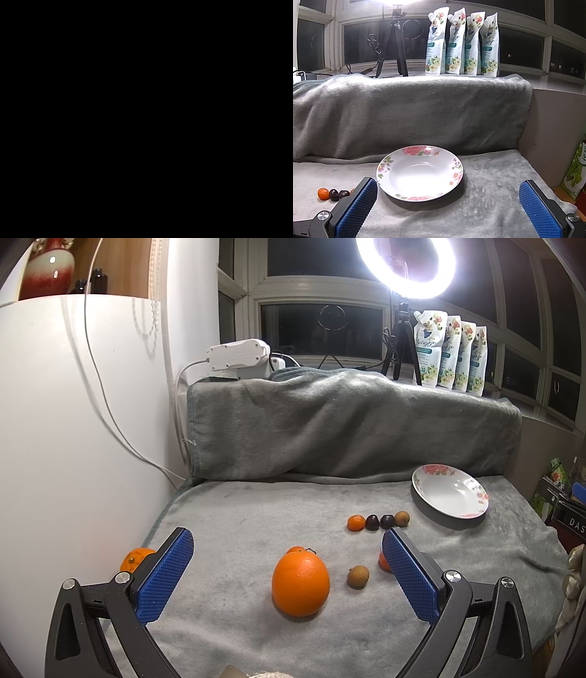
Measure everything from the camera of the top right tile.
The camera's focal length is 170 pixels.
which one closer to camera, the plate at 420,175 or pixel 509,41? plate at 420,175
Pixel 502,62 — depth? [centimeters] 117.5
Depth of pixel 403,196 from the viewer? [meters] 0.279
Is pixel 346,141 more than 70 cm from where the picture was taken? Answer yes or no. no
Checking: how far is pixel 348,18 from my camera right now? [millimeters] 867
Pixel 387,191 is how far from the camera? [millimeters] 277
